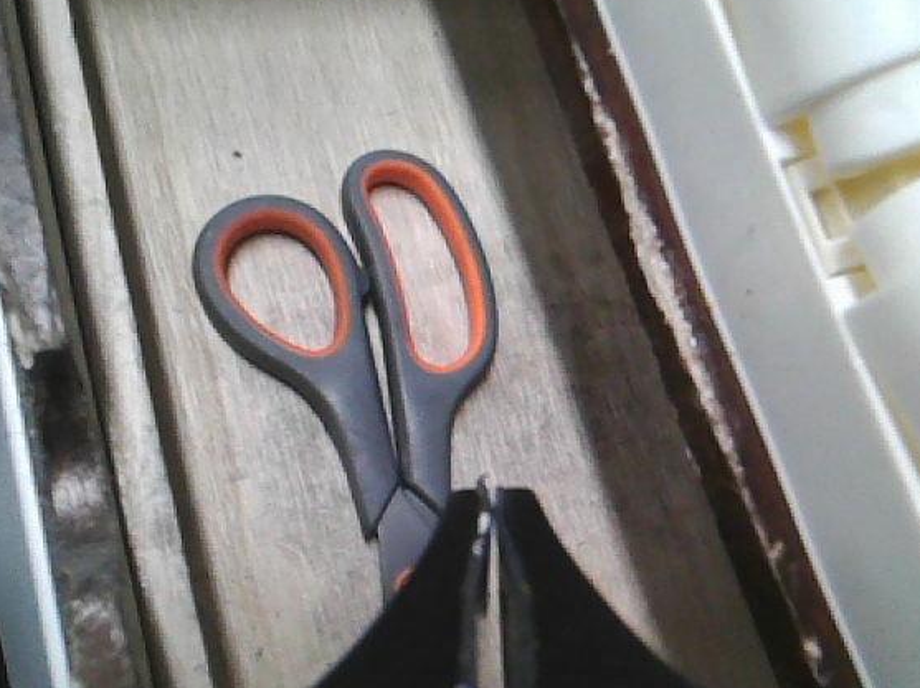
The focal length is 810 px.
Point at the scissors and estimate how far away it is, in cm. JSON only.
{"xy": [398, 472], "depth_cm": 20.5}
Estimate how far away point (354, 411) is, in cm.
20.5
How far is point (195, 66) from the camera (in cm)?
22.9
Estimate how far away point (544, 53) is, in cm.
18.2
